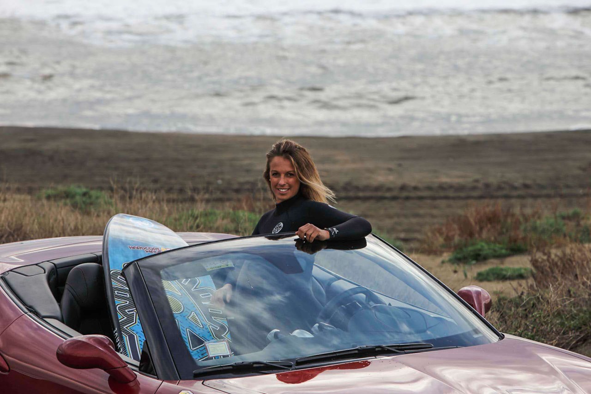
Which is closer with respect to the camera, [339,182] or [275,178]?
[275,178]

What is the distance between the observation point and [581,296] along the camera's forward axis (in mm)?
11516

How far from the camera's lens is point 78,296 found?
21.6ft

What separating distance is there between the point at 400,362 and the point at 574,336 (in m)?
6.18

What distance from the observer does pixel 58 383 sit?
507 cm

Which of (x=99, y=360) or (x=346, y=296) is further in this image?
(x=346, y=296)

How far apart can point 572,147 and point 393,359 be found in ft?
133

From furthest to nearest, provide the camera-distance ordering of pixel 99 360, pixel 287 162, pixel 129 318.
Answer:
pixel 287 162 → pixel 129 318 → pixel 99 360

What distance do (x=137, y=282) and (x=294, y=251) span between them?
0.86 m

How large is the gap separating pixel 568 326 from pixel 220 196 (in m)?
18.7

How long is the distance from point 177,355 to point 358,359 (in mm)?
631

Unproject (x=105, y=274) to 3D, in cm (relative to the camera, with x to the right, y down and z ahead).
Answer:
(-83, 34, 596)

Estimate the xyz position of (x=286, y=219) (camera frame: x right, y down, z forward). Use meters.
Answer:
(-0.05, 0.13, 7.90)

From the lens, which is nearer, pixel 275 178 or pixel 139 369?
pixel 139 369

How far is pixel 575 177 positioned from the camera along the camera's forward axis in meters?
35.8

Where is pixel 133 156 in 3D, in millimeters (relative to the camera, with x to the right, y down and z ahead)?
(-4725, -1173, 40062)

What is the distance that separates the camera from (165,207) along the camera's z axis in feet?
59.7

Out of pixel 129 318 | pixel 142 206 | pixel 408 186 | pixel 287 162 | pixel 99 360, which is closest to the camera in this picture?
pixel 99 360

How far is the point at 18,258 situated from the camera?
23.7 feet

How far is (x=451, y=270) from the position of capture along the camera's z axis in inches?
720

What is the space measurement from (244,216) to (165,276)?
46.5 feet

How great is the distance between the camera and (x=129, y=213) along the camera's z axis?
18.1 m

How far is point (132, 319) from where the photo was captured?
5.27 m
